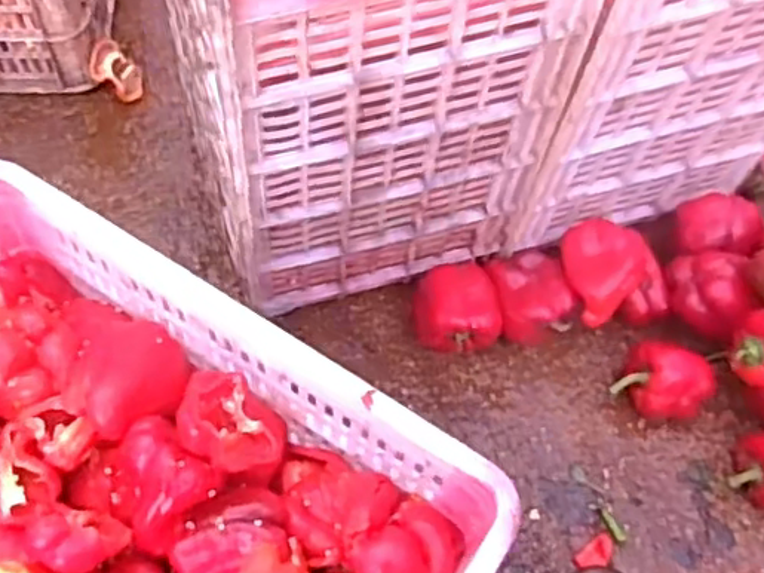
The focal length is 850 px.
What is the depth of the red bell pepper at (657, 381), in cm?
90.2
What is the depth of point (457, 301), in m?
0.90
